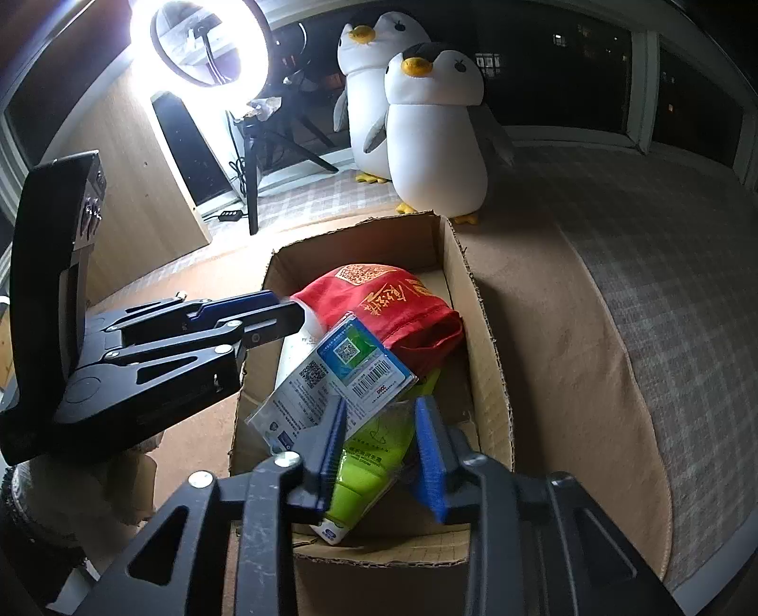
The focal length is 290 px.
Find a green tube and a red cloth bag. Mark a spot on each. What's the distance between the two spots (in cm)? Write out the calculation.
Green tube: pixel (374, 452), depth ≈ 16.5 cm
Red cloth bag: pixel (411, 321), depth ≈ 19.4 cm
Difference across the image ≈ 8.2 cm
Depth difference = 19.4 - 16.5 = 2.9 cm
Straight-line distance = √(difference across the image² + depth difference²) = √(8.2² + 2.9²) = 8.7 cm
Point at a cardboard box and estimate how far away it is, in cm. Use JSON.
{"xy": [398, 531], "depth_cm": 16.9}
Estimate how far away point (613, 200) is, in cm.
30.1
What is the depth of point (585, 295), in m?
0.235
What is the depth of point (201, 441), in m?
0.247
